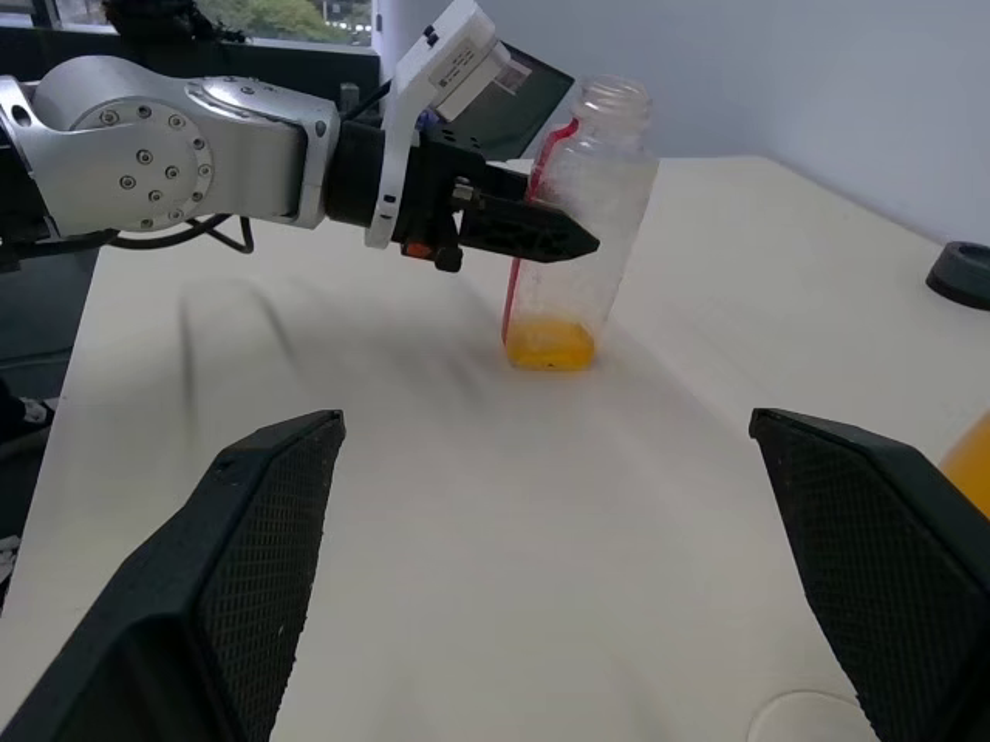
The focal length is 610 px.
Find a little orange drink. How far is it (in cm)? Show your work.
Pixel: (549, 345)
Endpoints: (544, 370), (617, 77)
Size in pixels = √((617 - 544)² + (370 - 77)²) = 302 px
Actual size ≈ 16.5 cm
Distance = focal length × actual size / size in pixels = 610 × 16.5 / 302 = 33.3 cm
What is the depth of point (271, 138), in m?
0.276
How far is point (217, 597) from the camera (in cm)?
6.0
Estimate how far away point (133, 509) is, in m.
0.257
